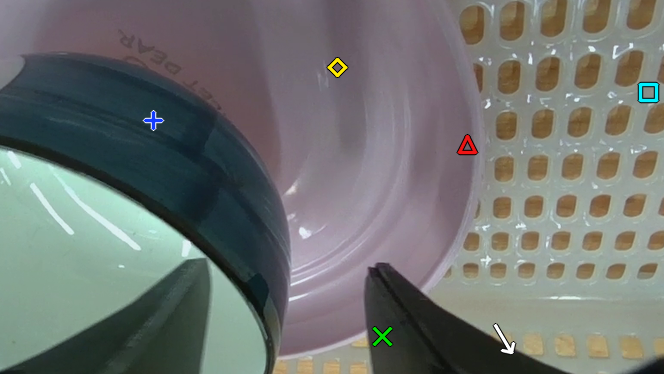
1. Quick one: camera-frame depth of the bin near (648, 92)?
around 15.2 cm
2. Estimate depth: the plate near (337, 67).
around 15.7 cm
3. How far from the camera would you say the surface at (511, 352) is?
around 8.5 cm
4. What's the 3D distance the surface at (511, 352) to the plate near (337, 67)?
around 9.6 cm
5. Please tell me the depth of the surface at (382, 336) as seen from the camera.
around 11.5 cm
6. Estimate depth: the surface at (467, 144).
around 14.5 cm
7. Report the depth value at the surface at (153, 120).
around 11.7 cm
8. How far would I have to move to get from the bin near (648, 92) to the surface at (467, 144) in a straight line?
around 5.0 cm
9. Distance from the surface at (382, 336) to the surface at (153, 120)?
around 6.6 cm
